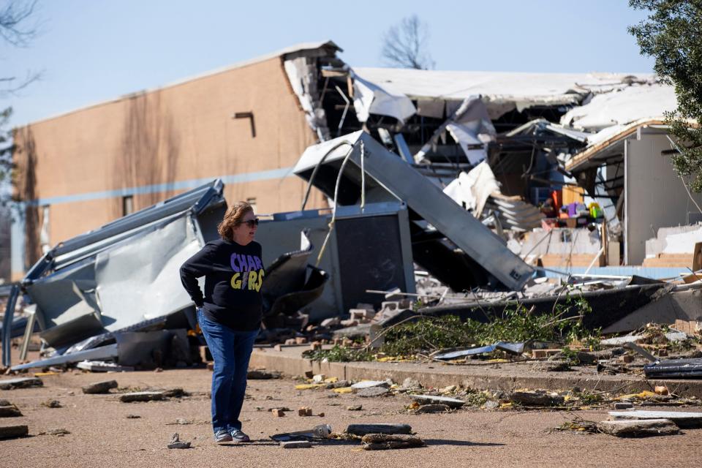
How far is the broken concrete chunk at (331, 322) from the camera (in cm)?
2642.2
